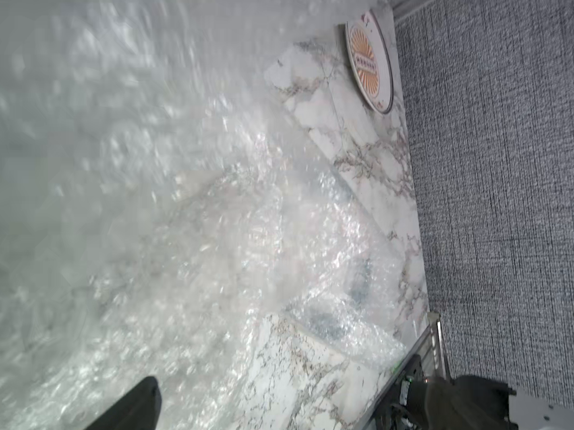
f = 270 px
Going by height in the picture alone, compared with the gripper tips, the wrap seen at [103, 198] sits higher.
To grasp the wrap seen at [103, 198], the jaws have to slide left.
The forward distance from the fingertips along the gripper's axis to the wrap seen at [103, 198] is 9cm.
